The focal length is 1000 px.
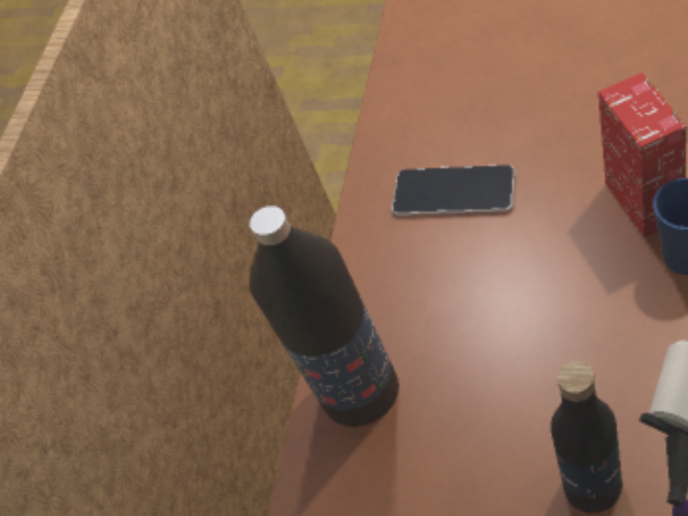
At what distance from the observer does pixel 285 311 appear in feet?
3.01

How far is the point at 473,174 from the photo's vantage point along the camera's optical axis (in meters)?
1.25

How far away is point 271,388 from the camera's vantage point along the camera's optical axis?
1819 millimetres

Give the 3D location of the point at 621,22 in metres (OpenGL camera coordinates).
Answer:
(0.383, 0.329, -1.352)

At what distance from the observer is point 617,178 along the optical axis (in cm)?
113.7

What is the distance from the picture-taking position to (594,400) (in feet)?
2.69

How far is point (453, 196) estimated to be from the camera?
1.24 m

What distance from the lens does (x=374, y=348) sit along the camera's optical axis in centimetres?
102.4

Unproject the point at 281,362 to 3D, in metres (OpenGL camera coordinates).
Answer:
(-0.110, -0.191, -1.863)

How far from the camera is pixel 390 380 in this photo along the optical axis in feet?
3.54

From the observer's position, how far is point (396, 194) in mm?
1263

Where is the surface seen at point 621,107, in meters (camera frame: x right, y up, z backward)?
(0.297, 0.164, -1.049)
